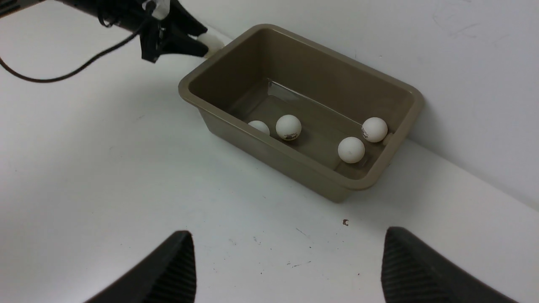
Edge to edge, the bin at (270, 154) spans 21.4 cm.
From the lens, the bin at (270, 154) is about 53.1 cm away.
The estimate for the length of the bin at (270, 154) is 30.6 cm.
